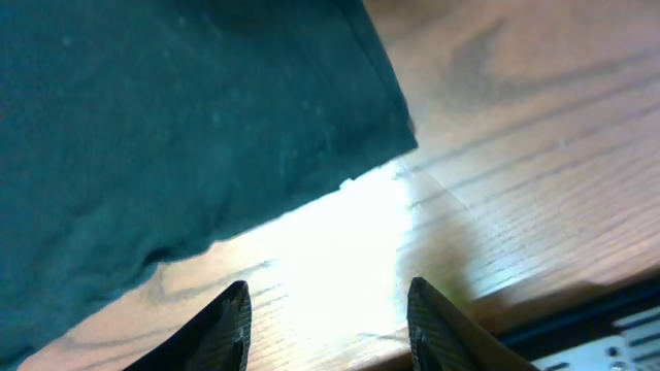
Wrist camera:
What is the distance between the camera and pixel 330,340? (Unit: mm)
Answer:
The distance between the camera and pixel 330,340 comes out to 247 millimeters.
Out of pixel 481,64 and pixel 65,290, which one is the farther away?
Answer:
Ranking pixel 481,64 and pixel 65,290 by depth, the farther comes out as pixel 65,290.
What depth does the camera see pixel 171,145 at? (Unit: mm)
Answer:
Measured from the camera, pixel 171,145 is 180 millimeters away.
